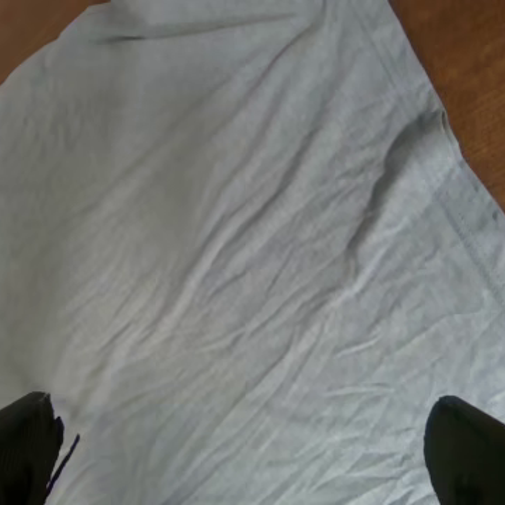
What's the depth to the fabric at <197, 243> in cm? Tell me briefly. Looks like 36.4 centimeters.
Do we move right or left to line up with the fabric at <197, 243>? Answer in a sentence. Pretty sure it's left.
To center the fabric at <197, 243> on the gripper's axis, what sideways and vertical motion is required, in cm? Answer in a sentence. The gripper should go 3.7 centimeters left and 7.4 centimeters down.
